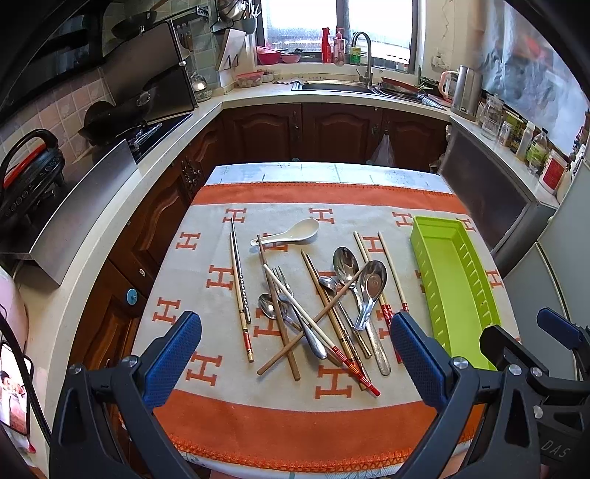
Is point (246,379) in excess of 0.2 metres from the lens?
Yes
Is point (321,83) in excess of 0.6 metres from the lens?
Yes
Is point (344,382) in excess of 0.5 metres from the lens?
No
Is point (216,212) in excess of 0.2 metres from the lens?
Yes
Is point (100,285) in excess of 0.14 metres from the lens?
Yes
Is point (155,257) in excess of 1 metre from the lens?
No
Q: distance between point (155,257) and point (344,382)? No need to be exact.
0.52 metres
Between point (360,382) and point (100,285), how far is it? No need to be exact.
0.47 metres
